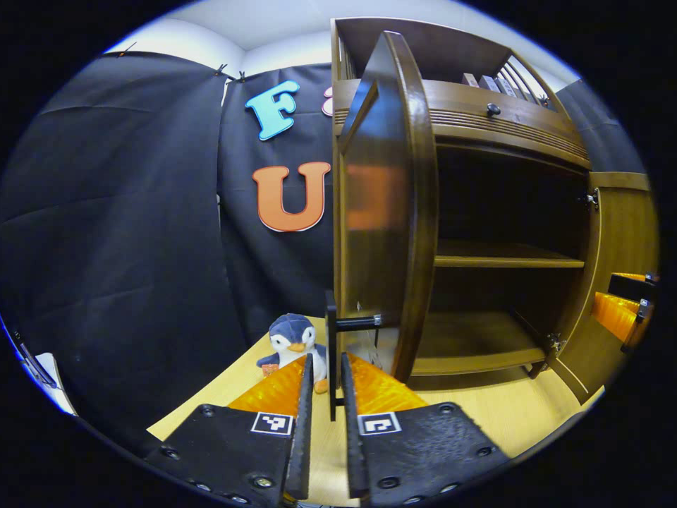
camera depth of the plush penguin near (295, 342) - 16 inches
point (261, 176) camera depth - 31 inches
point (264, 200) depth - 31 inches
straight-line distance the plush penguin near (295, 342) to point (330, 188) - 23 inches
